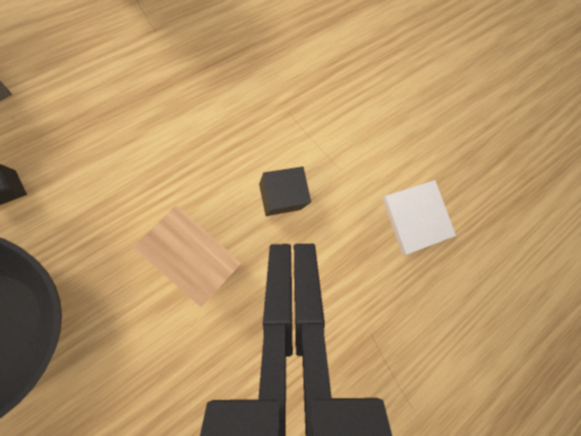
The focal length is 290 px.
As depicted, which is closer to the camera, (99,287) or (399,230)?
(99,287)

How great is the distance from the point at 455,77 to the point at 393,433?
0.994 ft

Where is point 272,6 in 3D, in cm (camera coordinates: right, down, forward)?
(-1.5, -17.6, 24.2)

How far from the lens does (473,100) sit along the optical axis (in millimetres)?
270

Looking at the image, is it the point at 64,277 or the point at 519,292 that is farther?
the point at 519,292

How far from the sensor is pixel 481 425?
0.743 feet

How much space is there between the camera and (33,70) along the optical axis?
19.9cm

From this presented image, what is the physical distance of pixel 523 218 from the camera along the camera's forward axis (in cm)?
26.2

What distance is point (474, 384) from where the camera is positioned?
23.0cm

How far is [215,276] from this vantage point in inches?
6.46

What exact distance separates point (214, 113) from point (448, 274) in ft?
0.743

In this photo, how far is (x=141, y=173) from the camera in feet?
0.666

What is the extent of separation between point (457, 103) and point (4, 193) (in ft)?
1.143

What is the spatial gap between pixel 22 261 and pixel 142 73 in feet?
0.480

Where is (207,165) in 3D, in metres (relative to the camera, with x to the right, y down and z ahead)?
(-0.061, -0.038, 0.213)

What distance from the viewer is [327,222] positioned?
0.738 feet

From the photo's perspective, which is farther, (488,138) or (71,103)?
(488,138)
